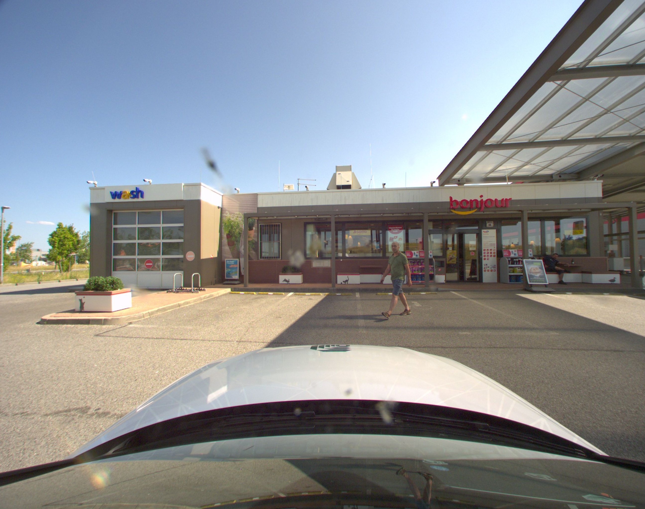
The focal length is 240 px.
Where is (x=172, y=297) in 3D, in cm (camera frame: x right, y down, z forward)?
(-496, 140, 775)

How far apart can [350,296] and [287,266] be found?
13.1 ft

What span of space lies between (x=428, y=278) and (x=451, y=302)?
9.77ft

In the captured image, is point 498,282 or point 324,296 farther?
point 498,282

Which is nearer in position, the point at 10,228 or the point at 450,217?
the point at 450,217

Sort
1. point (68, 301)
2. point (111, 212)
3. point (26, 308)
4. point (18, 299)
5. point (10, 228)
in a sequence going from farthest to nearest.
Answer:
point (10, 228) > point (111, 212) > point (18, 299) > point (68, 301) > point (26, 308)

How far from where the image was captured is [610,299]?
7162mm

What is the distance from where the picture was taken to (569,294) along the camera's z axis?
795cm

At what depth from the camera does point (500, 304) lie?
6.78 metres

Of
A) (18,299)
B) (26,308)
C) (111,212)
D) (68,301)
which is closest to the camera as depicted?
(26,308)

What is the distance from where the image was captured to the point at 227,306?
280 inches

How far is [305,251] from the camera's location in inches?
458

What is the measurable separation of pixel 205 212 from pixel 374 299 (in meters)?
8.05

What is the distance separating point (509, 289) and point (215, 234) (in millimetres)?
12476

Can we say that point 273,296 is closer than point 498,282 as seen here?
Yes

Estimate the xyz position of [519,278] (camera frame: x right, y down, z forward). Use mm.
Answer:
(8134, 1052, 10168)

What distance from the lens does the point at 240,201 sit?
11.9 meters

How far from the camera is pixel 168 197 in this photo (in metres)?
10.3

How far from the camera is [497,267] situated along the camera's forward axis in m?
10.7

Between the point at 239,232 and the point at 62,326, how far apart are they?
23.9 feet

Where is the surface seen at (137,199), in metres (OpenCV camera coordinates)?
(-8.18, -2.26, 10.43)

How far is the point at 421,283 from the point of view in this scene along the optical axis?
10484 mm

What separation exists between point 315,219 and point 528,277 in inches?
343
